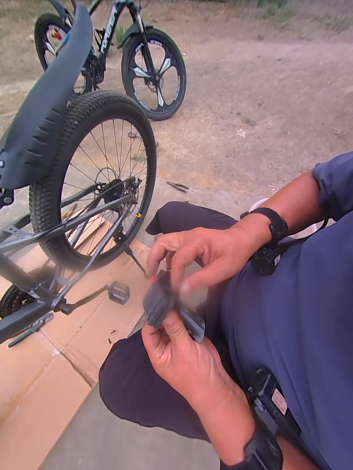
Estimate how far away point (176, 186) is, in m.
1.088
